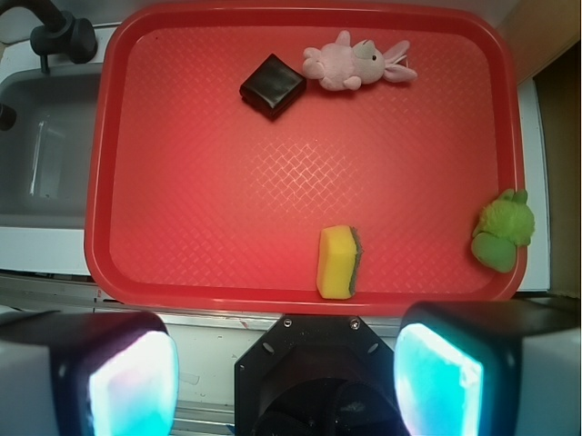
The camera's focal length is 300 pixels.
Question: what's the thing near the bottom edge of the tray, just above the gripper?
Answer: a yellow sponge

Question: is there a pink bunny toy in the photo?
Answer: yes, there's a pink bunny toy lying near the top of the tray.

Question: Work out how far the black box at (x=272, y=85) is from the camera's viewpoint.
Answer: The camera is 29.6 cm from the black box at (x=272, y=85).

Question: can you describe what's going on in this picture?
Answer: a red tray is seen from above with a few small items spread around on it, including soft toys, a sponge and a small black object. there's a grey sink with a dark faucet to the left. parts of a gripper show along the bottom, with bright bluish light on its two sides.

